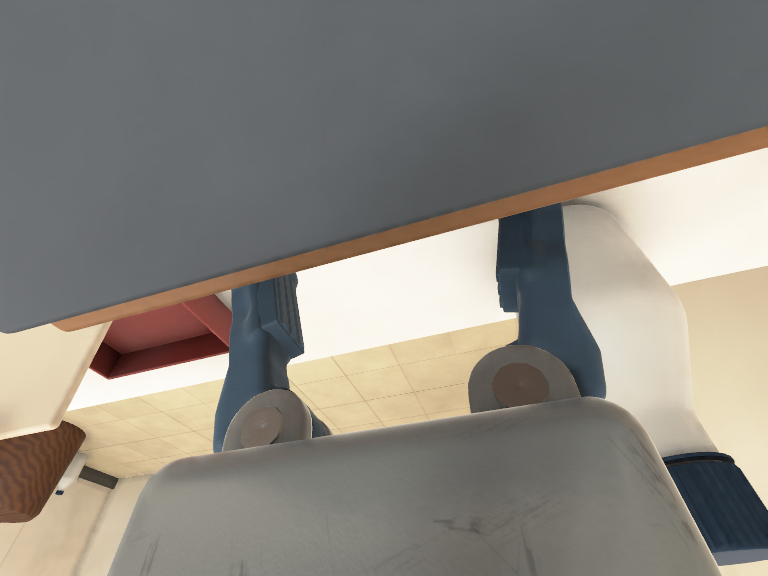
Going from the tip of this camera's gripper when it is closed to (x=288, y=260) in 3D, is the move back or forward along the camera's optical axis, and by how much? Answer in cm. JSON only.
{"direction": "back", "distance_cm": 6.1}

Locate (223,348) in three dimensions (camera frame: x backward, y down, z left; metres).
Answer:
(-0.300, 0.049, 0.131)

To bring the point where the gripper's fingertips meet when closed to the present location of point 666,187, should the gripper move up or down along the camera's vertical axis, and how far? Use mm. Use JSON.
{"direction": "up", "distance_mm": 43}

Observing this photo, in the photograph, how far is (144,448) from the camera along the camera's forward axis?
2617 millimetres

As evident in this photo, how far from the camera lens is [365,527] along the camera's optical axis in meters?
0.04

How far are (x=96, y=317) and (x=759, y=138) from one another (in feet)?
0.36

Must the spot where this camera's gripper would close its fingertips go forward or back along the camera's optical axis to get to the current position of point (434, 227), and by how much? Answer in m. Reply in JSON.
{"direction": "back", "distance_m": 0.065}

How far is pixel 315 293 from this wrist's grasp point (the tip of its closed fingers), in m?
0.18

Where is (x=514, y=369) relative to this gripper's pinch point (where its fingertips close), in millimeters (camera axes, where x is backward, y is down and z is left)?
(56, 34, -22)

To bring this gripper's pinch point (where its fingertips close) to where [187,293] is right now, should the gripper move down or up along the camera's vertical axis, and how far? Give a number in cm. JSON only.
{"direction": "down", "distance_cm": 2.0}

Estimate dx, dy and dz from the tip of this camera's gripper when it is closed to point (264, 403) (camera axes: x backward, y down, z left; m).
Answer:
(0.044, 0.044, 0.026)

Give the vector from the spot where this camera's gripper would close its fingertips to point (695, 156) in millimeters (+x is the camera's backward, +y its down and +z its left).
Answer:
(72, 2, -41)

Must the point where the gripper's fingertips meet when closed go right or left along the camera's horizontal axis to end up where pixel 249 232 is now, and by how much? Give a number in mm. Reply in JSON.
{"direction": "left", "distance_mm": 19}

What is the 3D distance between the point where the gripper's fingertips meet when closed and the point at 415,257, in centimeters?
14.6

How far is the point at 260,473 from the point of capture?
51 millimetres

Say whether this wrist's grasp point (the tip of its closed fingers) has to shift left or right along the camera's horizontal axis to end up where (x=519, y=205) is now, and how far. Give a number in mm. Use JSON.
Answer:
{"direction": "right", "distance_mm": 19}

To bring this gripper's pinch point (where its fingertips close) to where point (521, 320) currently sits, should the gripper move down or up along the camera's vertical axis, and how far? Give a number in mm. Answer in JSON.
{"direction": "down", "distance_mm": 26}

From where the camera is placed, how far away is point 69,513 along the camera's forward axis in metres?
2.67
